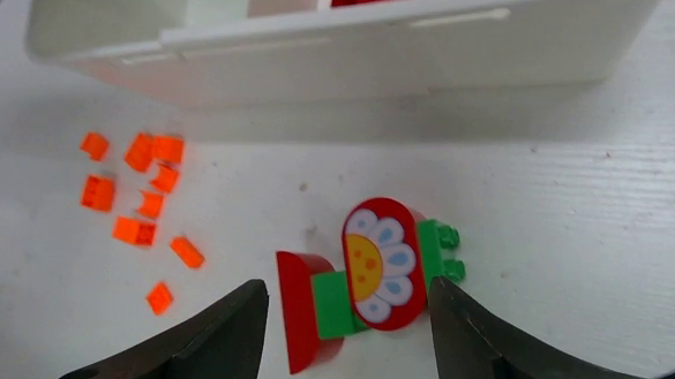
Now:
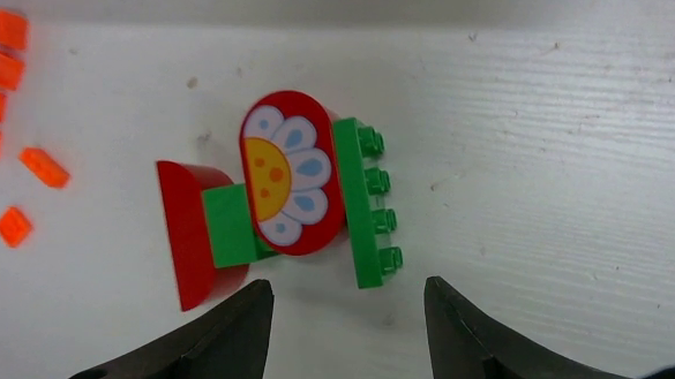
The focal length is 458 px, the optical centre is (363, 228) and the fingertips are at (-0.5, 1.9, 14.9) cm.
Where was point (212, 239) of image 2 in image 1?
[318, 315]
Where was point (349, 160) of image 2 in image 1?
[430, 253]
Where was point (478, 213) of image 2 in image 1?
[544, 298]
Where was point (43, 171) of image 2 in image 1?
[186, 255]
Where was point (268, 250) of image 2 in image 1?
[362, 326]
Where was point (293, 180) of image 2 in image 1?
[384, 268]
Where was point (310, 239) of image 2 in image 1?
[397, 317]
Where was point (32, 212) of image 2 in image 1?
[175, 287]
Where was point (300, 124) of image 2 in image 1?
[391, 224]
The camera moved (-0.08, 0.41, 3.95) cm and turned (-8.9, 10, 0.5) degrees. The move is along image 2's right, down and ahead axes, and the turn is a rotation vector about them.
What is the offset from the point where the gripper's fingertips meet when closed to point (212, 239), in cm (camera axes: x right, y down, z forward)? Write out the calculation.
Same point in image 1: (318, 315)
Lens distortion: small
Corrected for the turn = (318, 315) rotated by (8.9, -10, -0.5) degrees = (237, 245)
Parallax in x = 237 − 212 = 25 px
Pixels from centre = 237 − 363 = -126 px
Depth = (focal length × move right − pixels from centre × move ahead) ÷ parallax = (458 × (-0.08) − (-126) × 3.95) ÷ 25 = (-36.64 − (-497.7)) ÷ 25 = 461.06 ÷ 25 = 18.4 cm
Right of the camera = (x − centre x) × depth ÷ focal length = (212 − 363) × 18.4 ÷ 458 = -6.1 cm
Down from the camera = (y − centre y) × depth ÷ focal length = (239 − 228) × 18.4 ÷ 458 = 0.4 cm
From the fingertips = (right, down, depth) − fingertips = (-6.1, 0.4, 18.4) − (-0.5, 1.9, 14.9) = (-5.6, -1.5, 3.5) cm
Between the fingers? no
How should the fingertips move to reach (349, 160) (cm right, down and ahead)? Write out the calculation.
Same point in image 1: (430, 253)
Lens distortion: small
Corrected for the turn = (430, 253) rotated by (8.9, -10, -0.5) degrees = (349, 181)
Parallax in y = 181 − 160 = 21 px
Pixels from centre = 181 − 228 = -47 px
Depth = (focal length × move down − pixels from centre × move ahead) ÷ parallax = (458 × 0.41 − (-47) × 3.95) ÷ 21 = (187.78 − (-185.65)) ÷ 21 = 373.43 ÷ 21 = 17.8 cm
Right of the camera = (x − centre x) × depth ÷ focal length = (349 − 363) × 17.8 ÷ 458 = -0.5 cm
Down from the camera = (y − centre y) × depth ÷ focal length = (160 − 228) × 17.8 ÷ 458 = -2.6 cm
From the fingertips = (right, down, depth) − fingertips = (-0.5, -2.6, 17.8) − (-0.5, 1.9, 14.9) = (0.0, -4.5, 2.9) cm
Between the fingers? no
